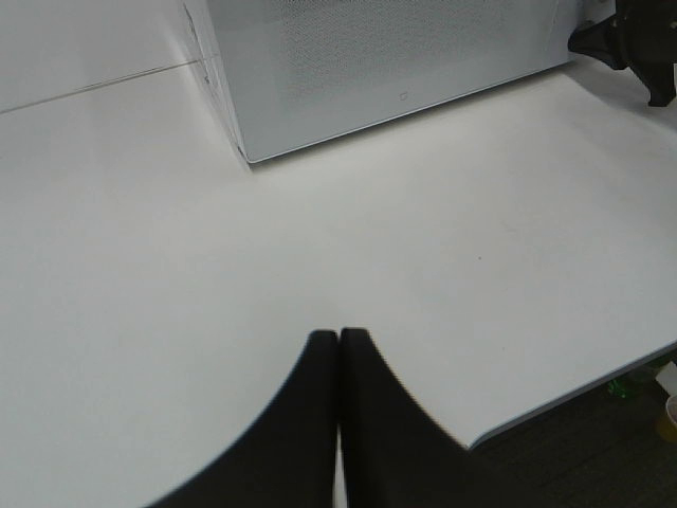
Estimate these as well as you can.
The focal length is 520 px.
Seen from the camera, point (408, 201) lies at a depth of 49.0cm.
The z-distance from the camera to point (627, 483) is 102.9cm.
The real-world distance between point (627, 483) and point (464, 445) is approximately 91.0cm.
Looking through the camera, point (78, 453) is about 35.7cm away.
